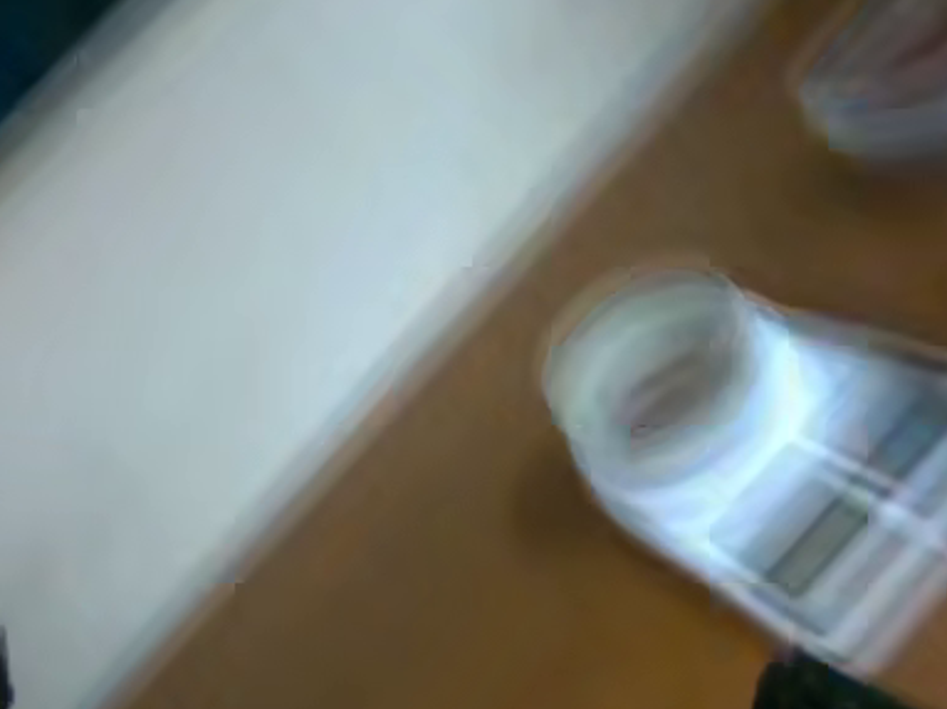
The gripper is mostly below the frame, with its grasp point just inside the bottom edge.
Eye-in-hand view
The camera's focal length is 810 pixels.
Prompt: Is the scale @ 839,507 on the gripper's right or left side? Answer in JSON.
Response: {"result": "right"}

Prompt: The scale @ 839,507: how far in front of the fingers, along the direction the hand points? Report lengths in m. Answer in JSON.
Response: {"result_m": 0.256}

